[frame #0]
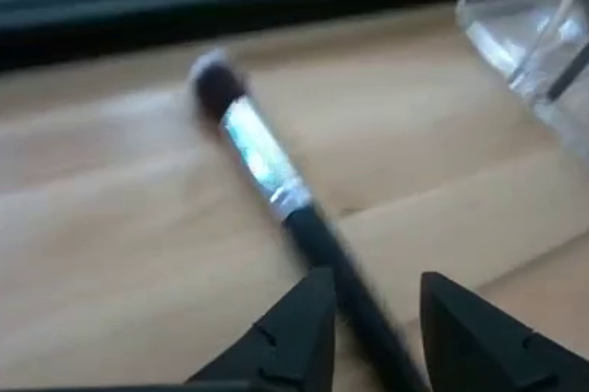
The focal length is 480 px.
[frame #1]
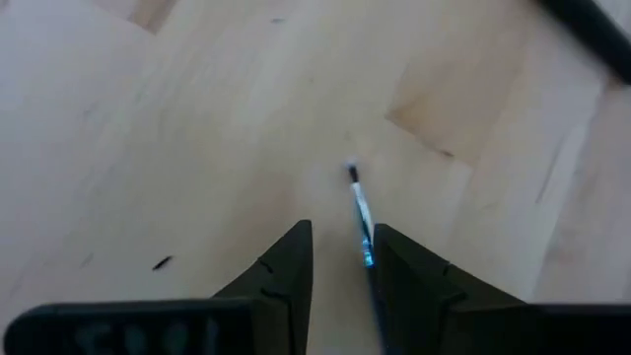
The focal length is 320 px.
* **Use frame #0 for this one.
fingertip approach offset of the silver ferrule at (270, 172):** 4.9 centimeters
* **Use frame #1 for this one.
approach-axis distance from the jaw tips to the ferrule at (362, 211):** 1.3 centimeters
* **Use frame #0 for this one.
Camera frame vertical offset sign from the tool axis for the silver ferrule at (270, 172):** up
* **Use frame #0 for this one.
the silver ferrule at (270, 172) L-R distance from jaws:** 3.2 centimeters left
